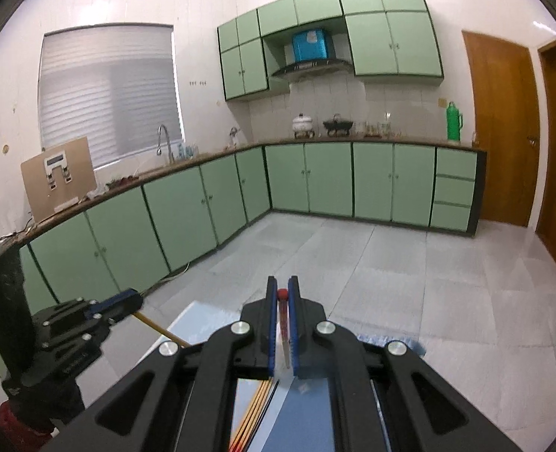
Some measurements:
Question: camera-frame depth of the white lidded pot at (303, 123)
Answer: I'd estimate 2.18 m.

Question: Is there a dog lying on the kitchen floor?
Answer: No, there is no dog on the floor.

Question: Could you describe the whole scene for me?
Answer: This is a kitchen with pale green cabinets running along two walls under a dark-edged countertop, and more green cabinets up high. There is a window with a blind on the left and brown wooden doors on the right. Dark robotic parts reach in from the left and bottom of the view, over a light floor.

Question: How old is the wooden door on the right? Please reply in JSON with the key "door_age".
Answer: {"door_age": "can't tell from the photo"}

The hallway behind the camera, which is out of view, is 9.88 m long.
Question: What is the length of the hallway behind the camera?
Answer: The hallway behind the camera is 9.88 m long.

